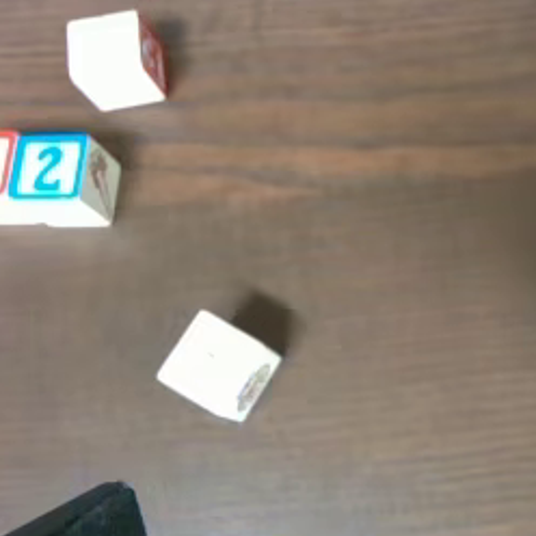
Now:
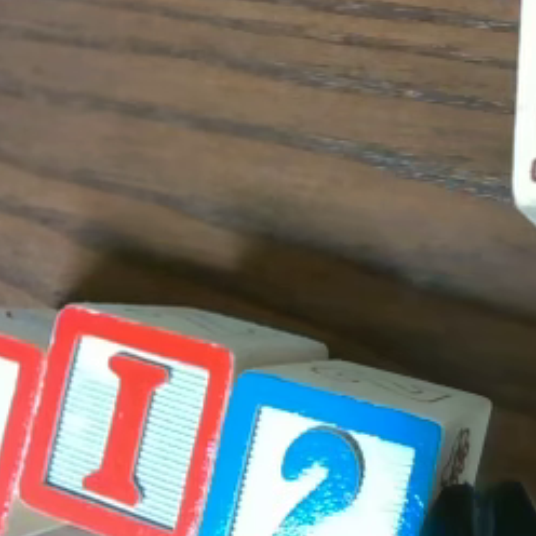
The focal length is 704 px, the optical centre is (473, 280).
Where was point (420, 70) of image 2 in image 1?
[53, 71]
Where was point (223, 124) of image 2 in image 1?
out of view
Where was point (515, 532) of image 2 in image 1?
on the gripper
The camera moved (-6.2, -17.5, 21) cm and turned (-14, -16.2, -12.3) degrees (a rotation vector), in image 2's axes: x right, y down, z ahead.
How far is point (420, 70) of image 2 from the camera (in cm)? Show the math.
In image 1: (53, 71)
Lens distortion: small
With the camera's turn undone = (53, 71) rotated by (14, 16.2, 12.3) degrees = (327, -165)
Parallax in y = -165 - 70 = -235 px
Pixels from centre = -165 - 280 = -445 px
Depth = (focal length * move down - pixels from centre * move ahead) / parallax = (704 * (-17.5) - (-445) * 21) / (-235) = (-12320 - (-9345)) / (-235) = -2975 / (-235) = 12.7 cm
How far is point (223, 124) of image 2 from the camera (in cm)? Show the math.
In image 1: out of view, so can't triangulate
Depth ~ 13.0 cm
